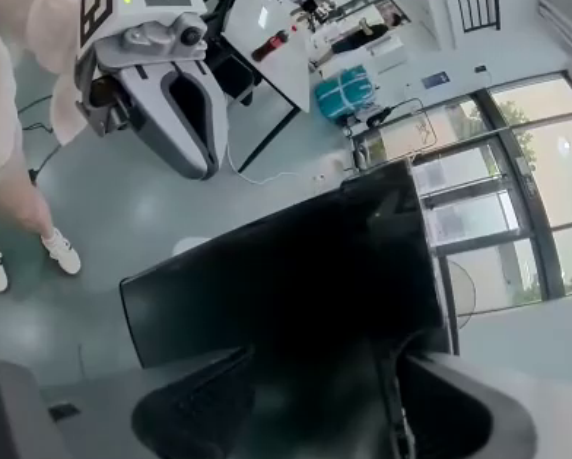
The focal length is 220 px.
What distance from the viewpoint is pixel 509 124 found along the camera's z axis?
211.8 cm

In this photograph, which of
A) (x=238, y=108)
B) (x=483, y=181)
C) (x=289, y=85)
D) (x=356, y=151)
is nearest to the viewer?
(x=289, y=85)

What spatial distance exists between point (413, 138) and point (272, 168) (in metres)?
2.731

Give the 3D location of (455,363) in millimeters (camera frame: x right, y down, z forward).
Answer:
(63, 51, 59)

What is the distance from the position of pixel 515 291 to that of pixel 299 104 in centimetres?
328.5

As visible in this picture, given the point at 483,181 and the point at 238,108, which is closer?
the point at 238,108

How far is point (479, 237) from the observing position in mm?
2281

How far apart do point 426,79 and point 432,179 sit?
1820 millimetres

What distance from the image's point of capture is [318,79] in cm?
369.3

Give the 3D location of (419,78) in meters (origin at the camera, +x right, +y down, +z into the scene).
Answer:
(2.178, -2.708, 2.970)

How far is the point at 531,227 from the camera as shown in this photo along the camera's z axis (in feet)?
5.838

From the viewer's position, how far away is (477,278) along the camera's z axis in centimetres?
220.0

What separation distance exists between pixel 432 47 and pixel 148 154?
474.0 centimetres

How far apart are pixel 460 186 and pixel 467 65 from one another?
2.187 meters

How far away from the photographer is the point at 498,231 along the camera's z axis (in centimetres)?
210.8

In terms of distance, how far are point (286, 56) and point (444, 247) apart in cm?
297.1

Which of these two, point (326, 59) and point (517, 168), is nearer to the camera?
point (517, 168)

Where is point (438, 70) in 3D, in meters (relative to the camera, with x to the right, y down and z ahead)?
(2.441, -2.803, 2.744)

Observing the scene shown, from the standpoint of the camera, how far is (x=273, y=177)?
201.7 cm

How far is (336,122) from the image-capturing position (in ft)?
12.363

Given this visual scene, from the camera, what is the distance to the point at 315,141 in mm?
2908

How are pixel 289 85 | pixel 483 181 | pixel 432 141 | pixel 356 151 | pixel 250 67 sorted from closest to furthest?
1. pixel 250 67
2. pixel 289 85
3. pixel 483 181
4. pixel 432 141
5. pixel 356 151

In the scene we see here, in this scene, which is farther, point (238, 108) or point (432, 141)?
point (432, 141)
